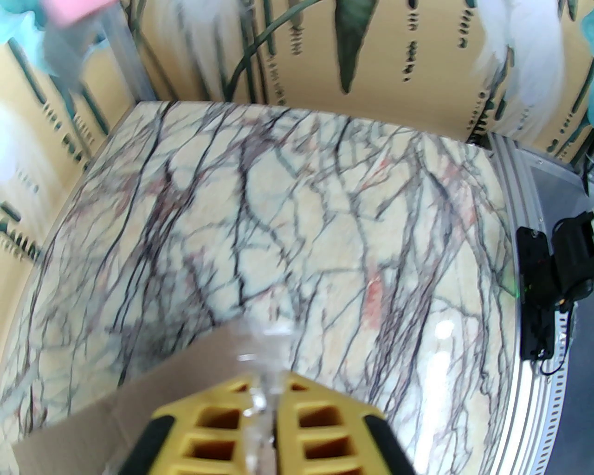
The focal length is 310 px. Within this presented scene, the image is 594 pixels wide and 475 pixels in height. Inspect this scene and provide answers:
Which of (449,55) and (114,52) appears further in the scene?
(114,52)

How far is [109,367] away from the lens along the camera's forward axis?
1.018 ft

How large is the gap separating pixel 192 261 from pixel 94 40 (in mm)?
467

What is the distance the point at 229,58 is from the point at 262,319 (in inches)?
17.69

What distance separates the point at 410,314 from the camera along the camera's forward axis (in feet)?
1.032

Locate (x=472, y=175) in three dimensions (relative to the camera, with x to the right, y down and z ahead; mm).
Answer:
(320, -83, 402)

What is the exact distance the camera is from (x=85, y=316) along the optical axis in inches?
13.65

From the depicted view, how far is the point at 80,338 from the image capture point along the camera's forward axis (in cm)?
33.0

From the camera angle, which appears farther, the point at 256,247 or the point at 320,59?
the point at 320,59

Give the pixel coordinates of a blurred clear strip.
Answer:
(266, 345)

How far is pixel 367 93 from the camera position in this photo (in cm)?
49.0

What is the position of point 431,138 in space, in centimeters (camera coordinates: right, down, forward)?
(27.0, -15.0, 44.7)

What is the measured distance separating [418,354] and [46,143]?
61.9 cm

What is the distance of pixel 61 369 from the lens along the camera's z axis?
1.008 ft

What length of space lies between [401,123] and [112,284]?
551mm

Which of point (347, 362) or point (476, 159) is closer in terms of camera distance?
point (347, 362)

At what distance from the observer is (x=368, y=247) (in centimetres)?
36.3

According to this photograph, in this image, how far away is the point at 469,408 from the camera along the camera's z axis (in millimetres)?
243
